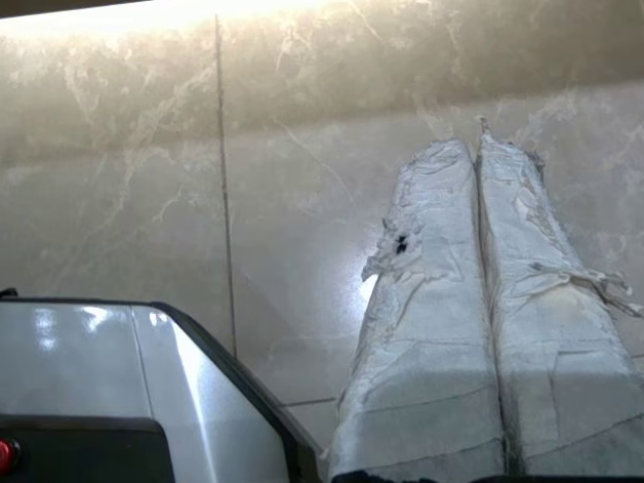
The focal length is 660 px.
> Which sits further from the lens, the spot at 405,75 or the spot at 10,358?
spot at 405,75
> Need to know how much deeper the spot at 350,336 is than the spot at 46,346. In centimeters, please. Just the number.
21.8
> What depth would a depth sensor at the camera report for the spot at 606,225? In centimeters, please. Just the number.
77.5
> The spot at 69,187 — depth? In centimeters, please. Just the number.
86.9
